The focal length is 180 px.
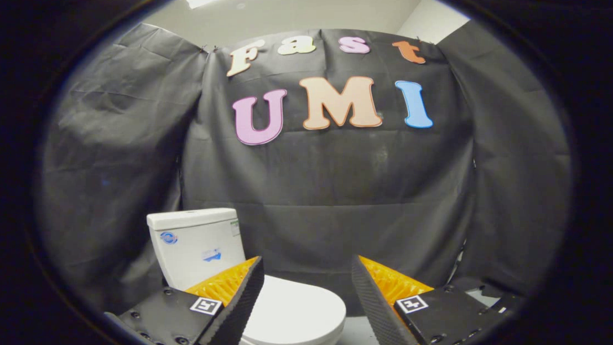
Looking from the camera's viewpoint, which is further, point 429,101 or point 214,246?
point 429,101

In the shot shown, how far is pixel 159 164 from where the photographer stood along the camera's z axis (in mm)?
680

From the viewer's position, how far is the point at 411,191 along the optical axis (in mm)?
710

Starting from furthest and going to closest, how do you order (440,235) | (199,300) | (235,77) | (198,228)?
(235,77), (440,235), (198,228), (199,300)

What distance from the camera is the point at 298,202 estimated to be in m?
0.774

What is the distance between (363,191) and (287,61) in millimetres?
866

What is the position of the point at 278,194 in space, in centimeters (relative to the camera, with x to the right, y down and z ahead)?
(-12.7, 10.8, 79.2)

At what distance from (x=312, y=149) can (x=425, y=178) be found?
53.6cm

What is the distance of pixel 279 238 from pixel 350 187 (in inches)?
16.24

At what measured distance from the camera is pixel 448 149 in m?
0.682

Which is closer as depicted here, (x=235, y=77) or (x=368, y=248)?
(x=368, y=248)

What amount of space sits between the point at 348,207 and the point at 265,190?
37.6 cm

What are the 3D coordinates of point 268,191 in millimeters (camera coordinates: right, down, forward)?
(-171, 98, 800)

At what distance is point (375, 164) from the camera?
0.729 metres

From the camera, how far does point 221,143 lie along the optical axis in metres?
0.867

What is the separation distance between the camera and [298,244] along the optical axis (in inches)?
29.45

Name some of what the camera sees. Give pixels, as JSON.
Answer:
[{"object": "lid", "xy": [296, 313]}]

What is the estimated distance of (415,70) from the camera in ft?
2.337
